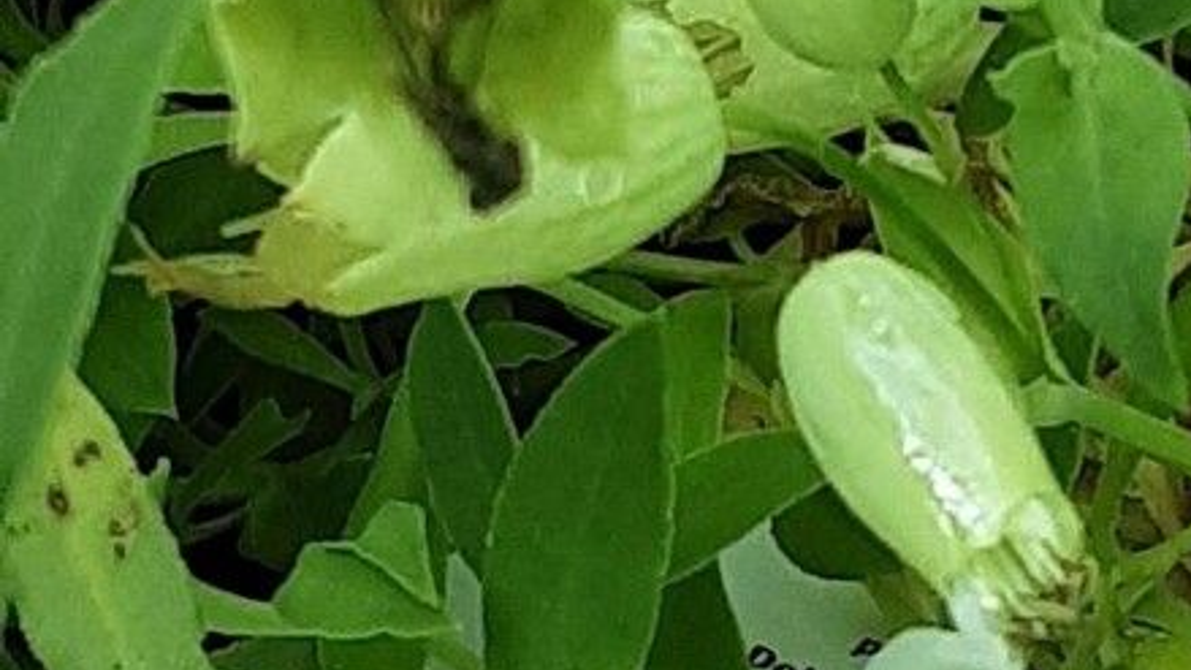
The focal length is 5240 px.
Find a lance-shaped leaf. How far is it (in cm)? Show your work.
Location: (1105, 193)
Edge pixels: (1072, 44), (1148, 391)
Span in the image = √((1148 - 1072)² + (391 - 44)²) = 355 px
Physical span ≈ 1.2 cm
Depth = focal length × physical span / span in the image = 5240 × 1.2 / 355 = 17.7 cm
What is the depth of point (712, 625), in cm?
20.4
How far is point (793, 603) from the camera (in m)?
0.232
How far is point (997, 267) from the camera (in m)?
0.198
